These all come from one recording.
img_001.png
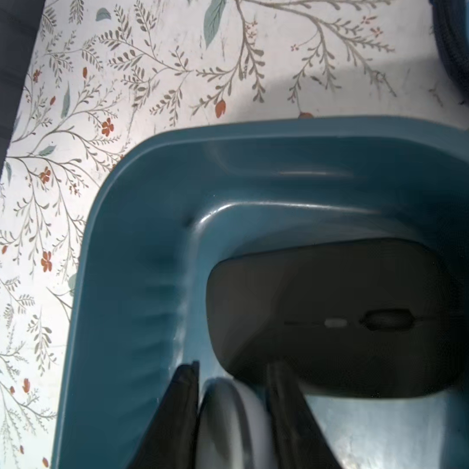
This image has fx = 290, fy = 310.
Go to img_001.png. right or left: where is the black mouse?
right
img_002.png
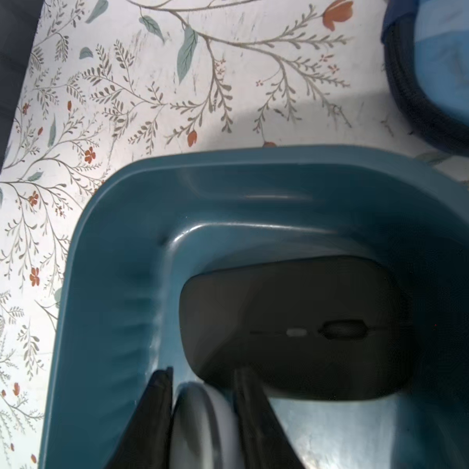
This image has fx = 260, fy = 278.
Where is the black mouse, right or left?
right
